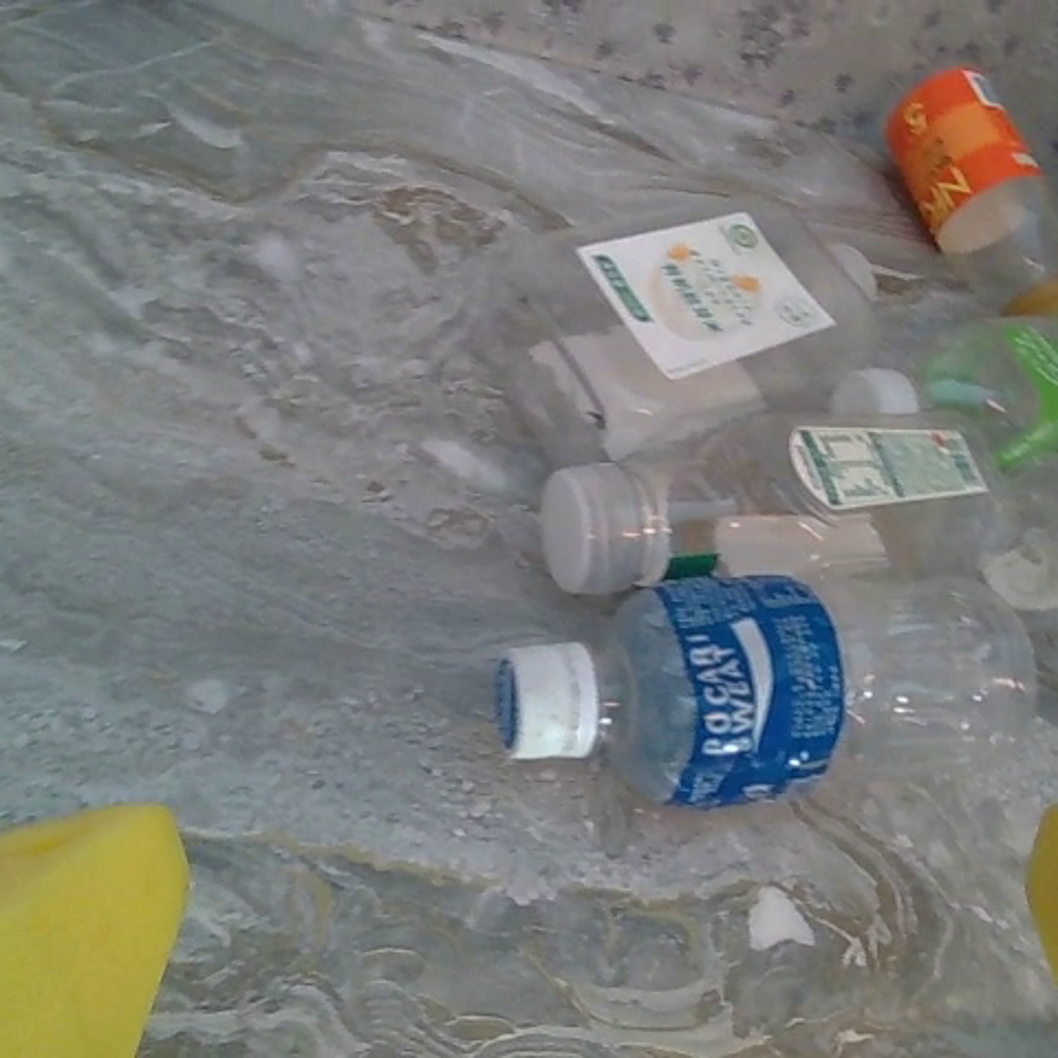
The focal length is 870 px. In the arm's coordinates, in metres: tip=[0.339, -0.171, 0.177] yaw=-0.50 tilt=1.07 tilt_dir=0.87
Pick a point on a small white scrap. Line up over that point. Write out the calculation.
Small white scrap: at (779, 918)
Spot straight below the gripper: (393, 993)
Offset right in the image ≈ 0.113 m
Offset up in the image ≈ 0.024 m
Image right, in the arm's axes = (cos(yaw), sin(yaw)) = (cos(-0.50), sin(-0.50)) = (0.878, -0.479)
Image up, in the arm's axes = (-sin(yaw), cos(yaw)) = (0.479, 0.878)
Move = offset right × image right + offset up × image up = 0.113 × (0.878, -0.479) + 0.024 × (0.479, 0.878) = (0.111, -0.033) m
Target = tip + move = (0.339, -0.171) + (0.111, -0.033) = (0.450, -0.204) m
Distance to move = √(0.111² + (-0.033)²) = 0.116 m
Lined up before moving (within 0.02 m)? 0.116 ≥ 0.02, so no
